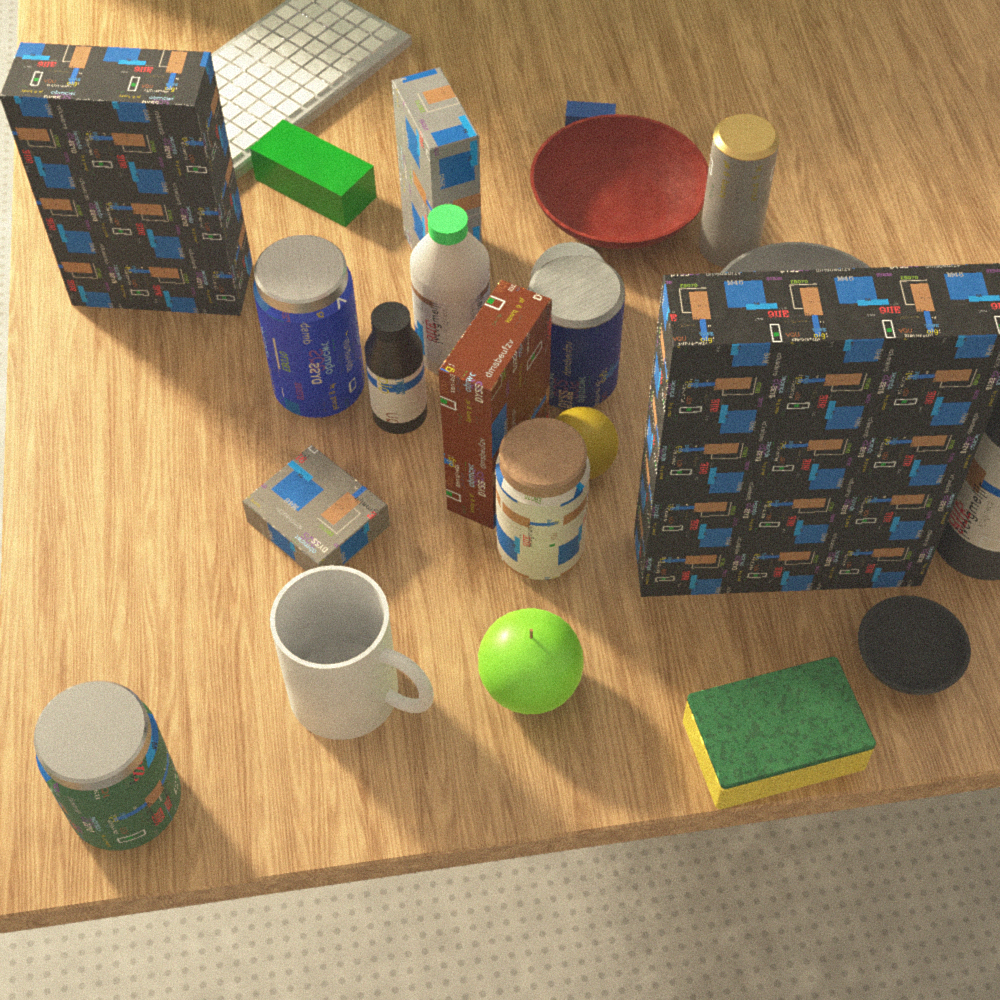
| the sponge at x=777, y=732 physical width | 8 cm |
| the sponge at x=777, y=732 measured length | 12 cm |
| the bottle at x=447, y=283 distance to camera | 121 cm |
| d(the bottle at x=447, y=283, the box at x=812, y=425) | 33 cm |
